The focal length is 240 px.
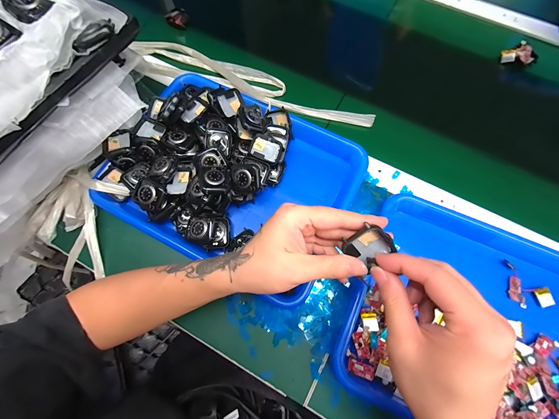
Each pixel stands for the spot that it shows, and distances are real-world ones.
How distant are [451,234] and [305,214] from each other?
25.7 centimetres

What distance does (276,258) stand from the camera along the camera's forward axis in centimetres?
20.4

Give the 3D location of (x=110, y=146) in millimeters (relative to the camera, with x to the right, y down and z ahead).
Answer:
(-244, -91, 347)

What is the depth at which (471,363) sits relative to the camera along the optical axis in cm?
14.0

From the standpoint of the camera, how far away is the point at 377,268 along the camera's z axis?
7.84 inches

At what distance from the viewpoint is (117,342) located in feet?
0.905

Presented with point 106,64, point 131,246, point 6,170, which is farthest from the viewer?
point 131,246

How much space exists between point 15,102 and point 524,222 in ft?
2.605

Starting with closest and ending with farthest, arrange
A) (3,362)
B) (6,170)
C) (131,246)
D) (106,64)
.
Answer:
(3,362) → (6,170) → (106,64) → (131,246)

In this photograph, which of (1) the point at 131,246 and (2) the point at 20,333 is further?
(1) the point at 131,246

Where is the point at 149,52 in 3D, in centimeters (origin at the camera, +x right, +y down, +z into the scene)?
(-23.2, -28.2, 42.9)

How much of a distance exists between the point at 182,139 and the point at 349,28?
814 mm

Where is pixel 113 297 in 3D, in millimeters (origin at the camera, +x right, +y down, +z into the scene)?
(-174, 92, 251)

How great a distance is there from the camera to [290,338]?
0.990 feet

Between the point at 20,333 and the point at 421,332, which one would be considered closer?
the point at 421,332

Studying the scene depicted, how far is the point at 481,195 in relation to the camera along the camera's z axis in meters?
0.555

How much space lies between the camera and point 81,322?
0.245 metres

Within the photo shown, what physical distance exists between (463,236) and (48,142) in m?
0.538

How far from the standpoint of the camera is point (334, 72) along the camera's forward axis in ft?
2.993

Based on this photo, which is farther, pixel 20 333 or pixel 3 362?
pixel 20 333

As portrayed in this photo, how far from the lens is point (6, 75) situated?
24.1 cm

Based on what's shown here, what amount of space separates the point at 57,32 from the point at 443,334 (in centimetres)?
43.8
